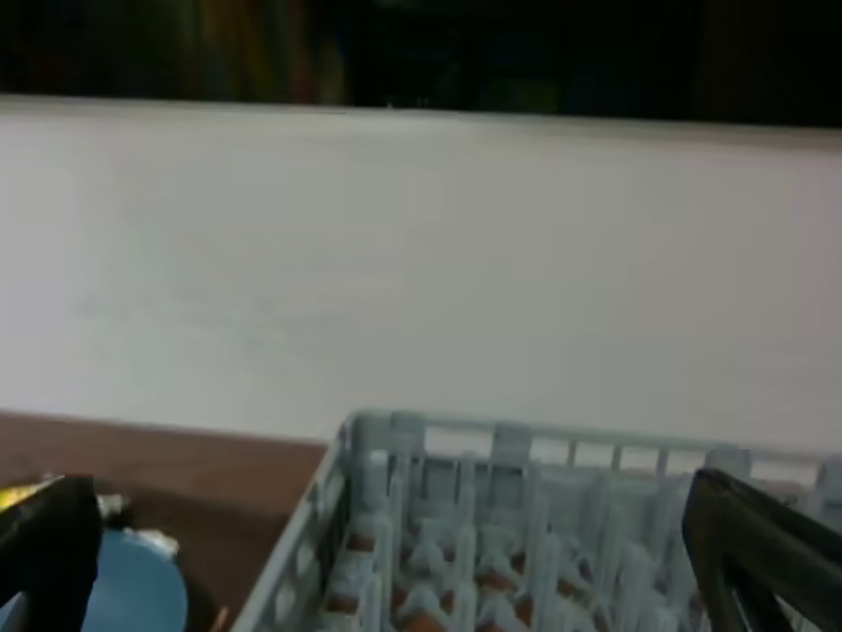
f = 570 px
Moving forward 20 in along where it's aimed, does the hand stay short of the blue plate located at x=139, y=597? Nope
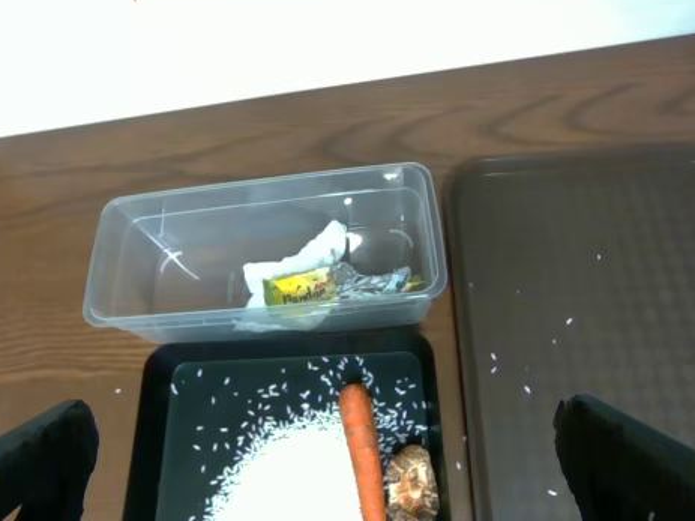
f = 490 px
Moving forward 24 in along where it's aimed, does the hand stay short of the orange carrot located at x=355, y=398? Nope
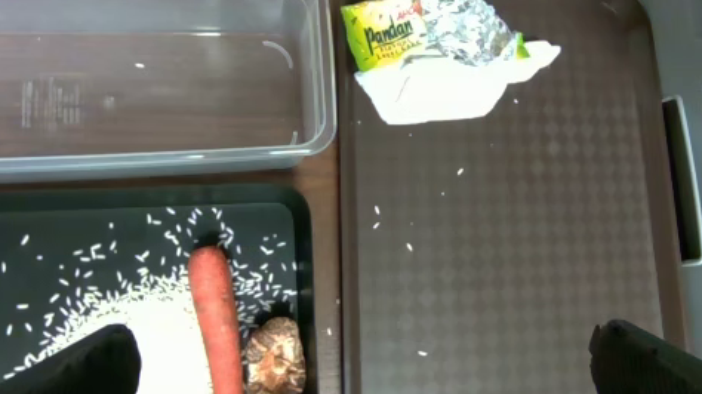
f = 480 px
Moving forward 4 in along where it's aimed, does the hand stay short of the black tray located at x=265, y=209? Yep
